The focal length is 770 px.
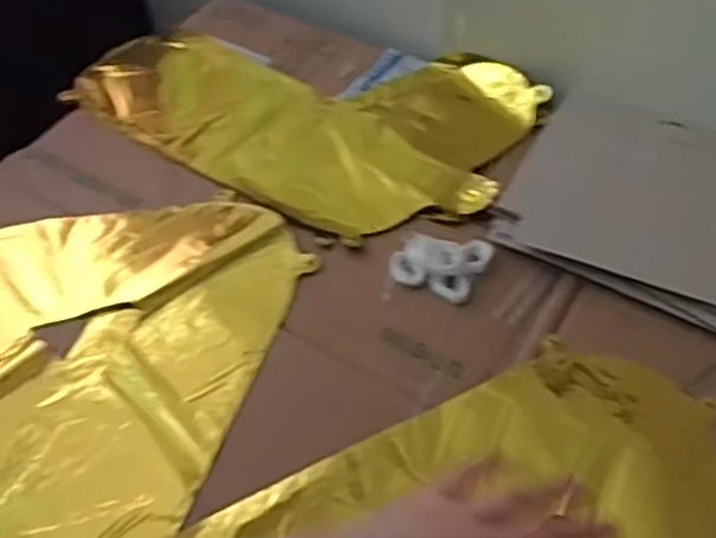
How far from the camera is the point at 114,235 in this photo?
0.62 m

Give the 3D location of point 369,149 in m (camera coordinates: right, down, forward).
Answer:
(0.010, -0.103, 0.660)

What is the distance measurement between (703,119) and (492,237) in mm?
223

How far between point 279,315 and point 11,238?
0.782ft

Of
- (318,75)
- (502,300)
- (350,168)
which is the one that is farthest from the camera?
(318,75)

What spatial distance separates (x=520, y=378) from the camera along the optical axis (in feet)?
1.72

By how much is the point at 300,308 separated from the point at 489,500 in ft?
0.72

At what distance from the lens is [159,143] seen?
68.4 centimetres

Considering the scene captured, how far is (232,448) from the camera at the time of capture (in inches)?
19.81

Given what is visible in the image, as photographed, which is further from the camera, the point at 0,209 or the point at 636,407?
the point at 0,209

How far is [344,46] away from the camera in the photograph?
76.7 centimetres

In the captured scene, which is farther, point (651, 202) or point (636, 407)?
point (651, 202)

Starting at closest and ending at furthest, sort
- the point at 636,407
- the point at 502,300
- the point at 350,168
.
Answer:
1. the point at 636,407
2. the point at 502,300
3. the point at 350,168

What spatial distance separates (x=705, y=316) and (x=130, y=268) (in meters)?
0.43

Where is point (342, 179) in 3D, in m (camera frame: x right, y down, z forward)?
(-0.013, -0.074, 0.635)

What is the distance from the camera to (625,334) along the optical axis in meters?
0.54

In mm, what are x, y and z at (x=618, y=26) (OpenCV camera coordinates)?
(224, -208, 657)

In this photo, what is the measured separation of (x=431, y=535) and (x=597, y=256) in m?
0.37

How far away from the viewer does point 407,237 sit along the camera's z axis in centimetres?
59.9

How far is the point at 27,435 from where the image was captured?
20.02 inches

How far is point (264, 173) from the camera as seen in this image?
2.108 feet

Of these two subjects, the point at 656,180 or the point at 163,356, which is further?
the point at 656,180

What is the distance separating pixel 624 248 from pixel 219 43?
43.5 centimetres
